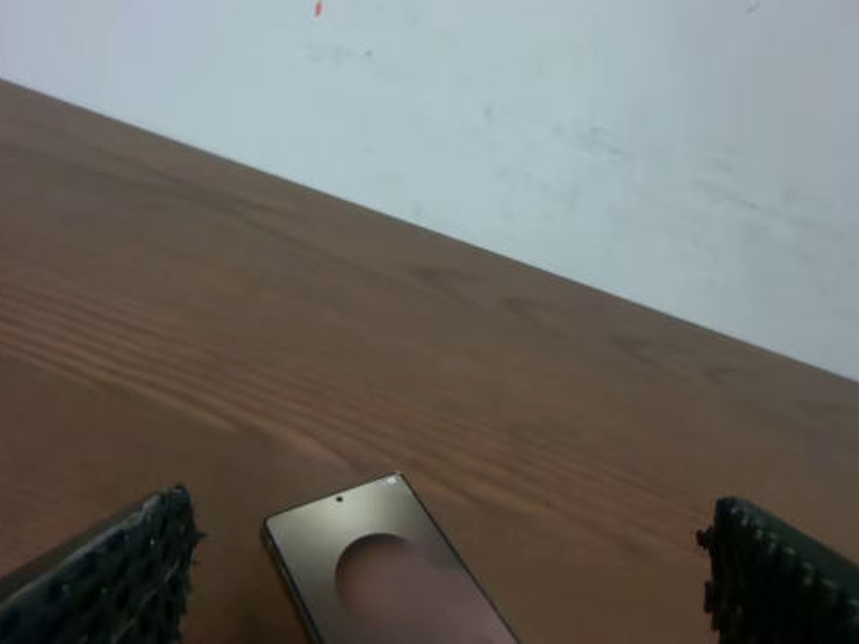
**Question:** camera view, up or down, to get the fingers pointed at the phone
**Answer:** down

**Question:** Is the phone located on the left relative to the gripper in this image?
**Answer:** yes

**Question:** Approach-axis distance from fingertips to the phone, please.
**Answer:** roughly 0.105 meters

